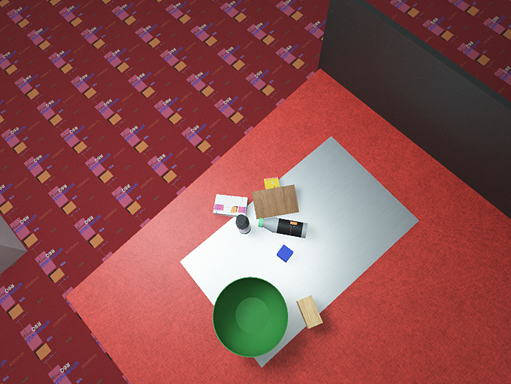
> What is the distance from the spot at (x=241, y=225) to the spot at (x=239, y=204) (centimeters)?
11.9
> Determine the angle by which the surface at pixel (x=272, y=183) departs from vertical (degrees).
90
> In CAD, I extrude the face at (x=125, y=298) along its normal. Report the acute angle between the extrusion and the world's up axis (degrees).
0
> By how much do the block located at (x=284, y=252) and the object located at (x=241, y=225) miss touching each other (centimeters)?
11.7
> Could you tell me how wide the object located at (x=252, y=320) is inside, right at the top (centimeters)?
21.0
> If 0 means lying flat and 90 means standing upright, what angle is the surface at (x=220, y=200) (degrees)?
0
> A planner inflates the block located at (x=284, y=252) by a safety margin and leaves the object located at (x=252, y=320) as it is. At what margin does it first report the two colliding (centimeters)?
9.2
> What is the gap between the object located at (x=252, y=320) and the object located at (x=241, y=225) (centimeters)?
14.7
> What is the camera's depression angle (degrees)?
72
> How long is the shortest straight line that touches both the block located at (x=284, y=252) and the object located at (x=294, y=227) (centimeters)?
3.3
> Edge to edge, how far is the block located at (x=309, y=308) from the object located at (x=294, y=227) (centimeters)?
17.6
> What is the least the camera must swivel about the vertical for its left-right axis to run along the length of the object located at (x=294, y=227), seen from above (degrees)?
11
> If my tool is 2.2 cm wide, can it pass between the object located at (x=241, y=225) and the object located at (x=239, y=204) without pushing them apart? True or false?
false
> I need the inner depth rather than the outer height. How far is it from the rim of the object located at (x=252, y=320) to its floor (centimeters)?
9.8
